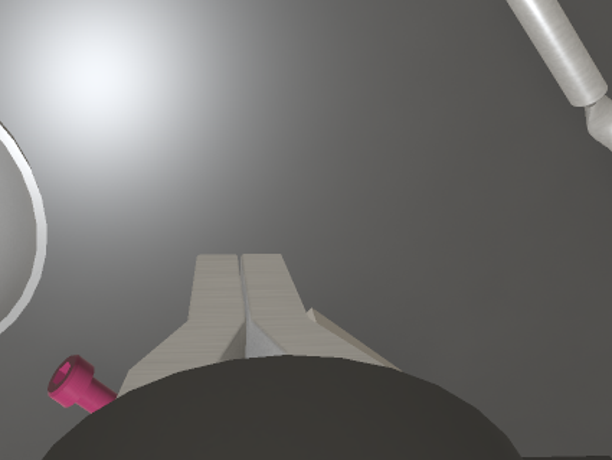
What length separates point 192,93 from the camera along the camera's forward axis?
0.218 meters

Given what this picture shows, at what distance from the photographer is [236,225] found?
24.4cm

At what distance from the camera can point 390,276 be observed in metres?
0.265

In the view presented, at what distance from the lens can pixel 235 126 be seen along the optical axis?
22.6 centimetres

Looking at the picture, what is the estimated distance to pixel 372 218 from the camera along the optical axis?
0.826ft

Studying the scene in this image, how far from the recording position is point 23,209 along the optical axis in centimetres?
20.8

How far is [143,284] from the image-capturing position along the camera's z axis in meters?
0.249

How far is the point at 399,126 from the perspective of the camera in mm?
236

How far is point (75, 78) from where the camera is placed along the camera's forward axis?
0.208m
